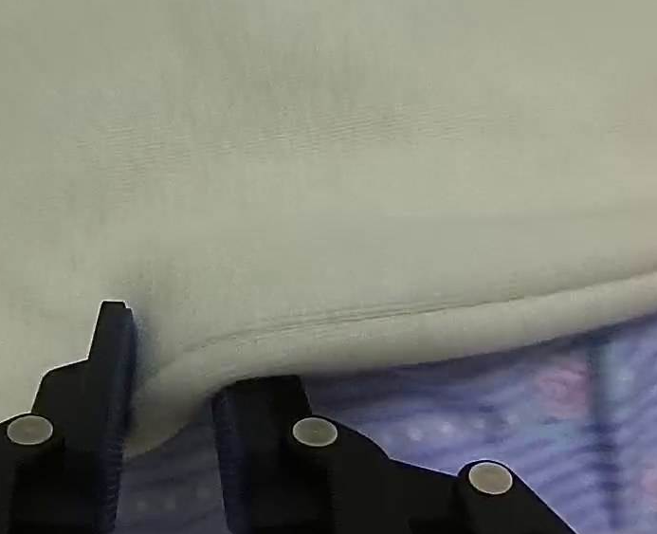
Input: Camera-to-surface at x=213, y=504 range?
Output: 12.2 cm
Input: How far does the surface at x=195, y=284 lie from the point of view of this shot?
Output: 11.6 cm
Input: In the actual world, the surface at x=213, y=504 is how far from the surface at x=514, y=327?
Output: 7.3 cm
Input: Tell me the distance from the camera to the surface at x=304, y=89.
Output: 11.9 cm
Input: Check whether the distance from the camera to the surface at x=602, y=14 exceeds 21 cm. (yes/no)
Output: no
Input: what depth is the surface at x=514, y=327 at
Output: 11.4 cm
